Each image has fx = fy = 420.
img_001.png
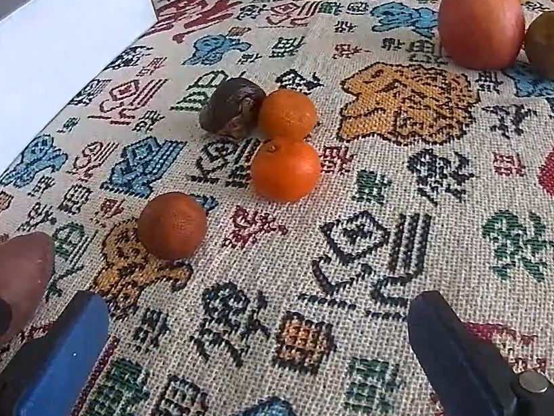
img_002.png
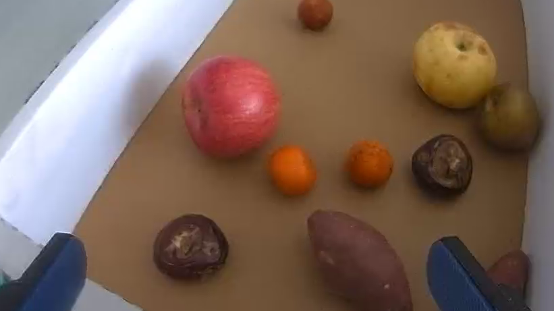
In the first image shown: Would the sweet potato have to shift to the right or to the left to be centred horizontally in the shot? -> Right
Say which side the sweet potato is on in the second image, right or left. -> Right
